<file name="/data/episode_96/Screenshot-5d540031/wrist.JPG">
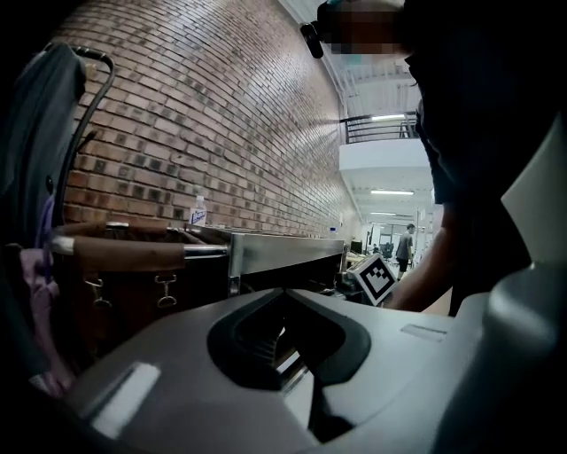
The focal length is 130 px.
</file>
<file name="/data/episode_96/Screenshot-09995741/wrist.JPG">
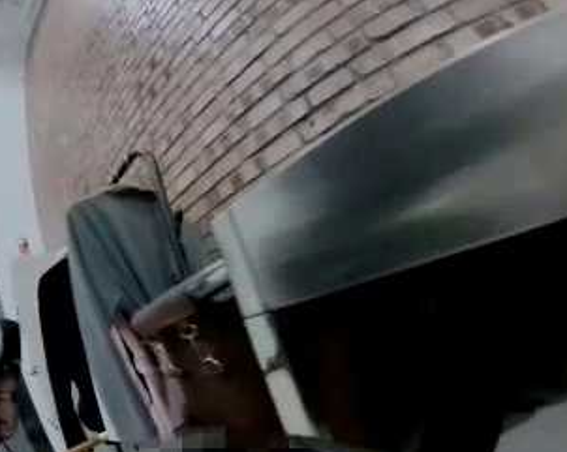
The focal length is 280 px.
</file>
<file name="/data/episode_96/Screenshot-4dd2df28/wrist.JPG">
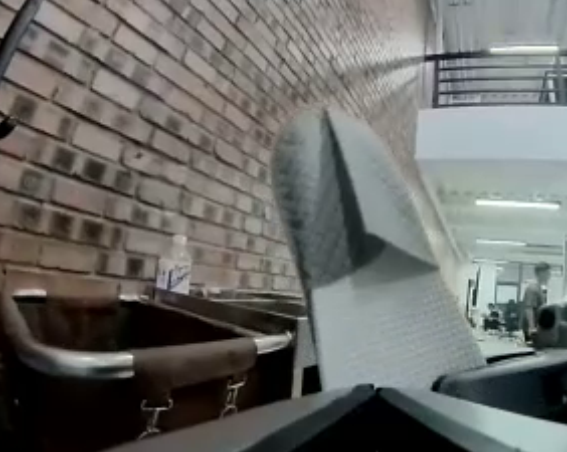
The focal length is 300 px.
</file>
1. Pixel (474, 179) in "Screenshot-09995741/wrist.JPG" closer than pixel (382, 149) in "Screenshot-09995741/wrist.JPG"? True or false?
true
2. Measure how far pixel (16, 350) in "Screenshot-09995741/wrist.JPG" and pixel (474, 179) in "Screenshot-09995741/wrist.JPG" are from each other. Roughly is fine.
The distance is about 9 in.
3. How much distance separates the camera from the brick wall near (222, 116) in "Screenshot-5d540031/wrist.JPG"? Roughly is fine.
Roughly 23 in.
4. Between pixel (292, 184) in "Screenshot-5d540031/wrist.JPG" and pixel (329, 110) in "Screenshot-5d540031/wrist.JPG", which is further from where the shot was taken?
Pixel (329, 110) in "Screenshot-5d540031/wrist.JPG" is further.
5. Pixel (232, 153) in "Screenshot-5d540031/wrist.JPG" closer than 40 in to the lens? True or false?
true
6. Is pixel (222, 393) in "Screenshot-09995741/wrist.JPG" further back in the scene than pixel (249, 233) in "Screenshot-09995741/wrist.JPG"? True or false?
true
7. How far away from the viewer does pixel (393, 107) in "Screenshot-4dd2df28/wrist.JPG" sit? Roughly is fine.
The camera is 88 in from pixel (393, 107) in "Screenshot-4dd2df28/wrist.JPG".
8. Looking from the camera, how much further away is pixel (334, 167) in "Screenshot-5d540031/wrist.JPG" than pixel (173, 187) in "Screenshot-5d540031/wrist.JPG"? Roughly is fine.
About 73 in.
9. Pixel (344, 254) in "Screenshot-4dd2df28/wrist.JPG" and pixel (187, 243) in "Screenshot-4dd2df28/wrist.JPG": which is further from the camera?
That's pixel (187, 243) in "Screenshot-4dd2df28/wrist.JPG".
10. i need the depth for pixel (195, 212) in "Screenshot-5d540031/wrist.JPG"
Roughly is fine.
Its depth is about 19 in.
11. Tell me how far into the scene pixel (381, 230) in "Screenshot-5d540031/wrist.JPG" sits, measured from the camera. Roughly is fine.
The camera is 179 in from pixel (381, 230) in "Screenshot-5d540031/wrist.JPG".
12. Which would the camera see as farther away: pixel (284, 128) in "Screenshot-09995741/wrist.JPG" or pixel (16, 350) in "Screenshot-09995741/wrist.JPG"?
That's pixel (284, 128) in "Screenshot-09995741/wrist.JPG".
